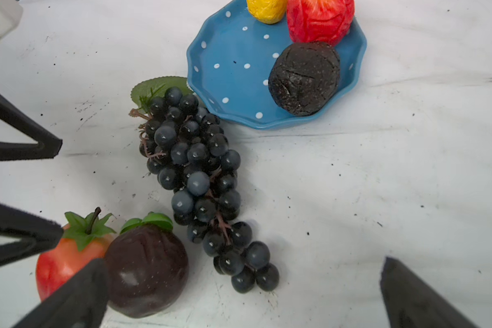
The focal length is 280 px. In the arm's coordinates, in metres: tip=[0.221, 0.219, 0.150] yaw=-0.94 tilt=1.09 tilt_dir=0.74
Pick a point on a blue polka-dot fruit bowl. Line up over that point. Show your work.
Blue polka-dot fruit bowl: pixel (234, 66)
Spot straight below the gripper: (282, 307)
Gap right in the image ≈ -0.038 m
Gap up in the image ≈ 0.224 m
Image right, in the arm's axes = (cos(yaw), sin(yaw)) = (cos(-0.94), sin(-0.94)) = (0.590, -0.808)
Image up, in the arm's axes = (-sin(yaw), cos(yaw)) = (0.808, 0.590)
Move = gap right × image right + gap up × image up = -0.038 × (0.590, -0.808) + 0.224 × (0.808, 0.590) = (0.159, 0.163) m
Target = tip + move = (0.221, 0.219) + (0.159, 0.163) = (0.380, 0.382) m
Distance to move = √(0.159² + 0.163²) = 0.228 m
Already lined up (within 0.02 m)? 0.228 ≥ 0.02, so no
